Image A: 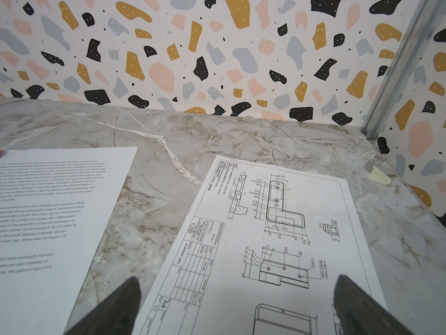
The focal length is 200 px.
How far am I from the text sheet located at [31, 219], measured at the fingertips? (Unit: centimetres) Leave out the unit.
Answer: 25.8
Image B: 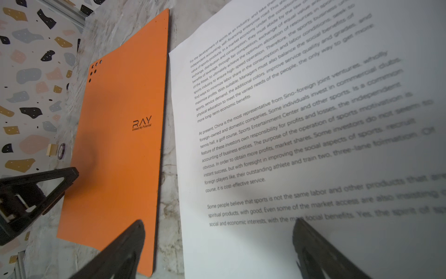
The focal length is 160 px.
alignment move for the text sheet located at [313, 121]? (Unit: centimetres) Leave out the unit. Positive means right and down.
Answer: (6.2, -5.1)
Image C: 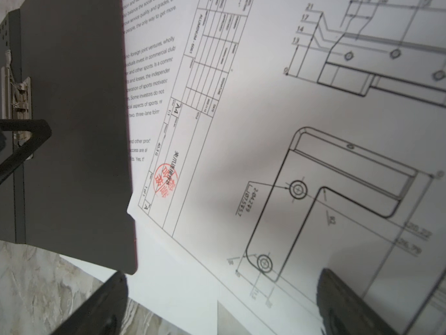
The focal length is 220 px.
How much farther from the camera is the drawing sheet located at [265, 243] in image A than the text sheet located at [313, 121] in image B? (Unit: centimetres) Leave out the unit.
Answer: 11.4
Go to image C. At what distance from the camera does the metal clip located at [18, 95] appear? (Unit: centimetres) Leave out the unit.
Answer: 28.7
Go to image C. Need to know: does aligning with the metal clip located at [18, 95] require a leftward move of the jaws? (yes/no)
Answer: yes
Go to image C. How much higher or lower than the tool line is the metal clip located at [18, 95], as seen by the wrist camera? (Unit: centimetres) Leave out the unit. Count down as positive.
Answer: -2.5
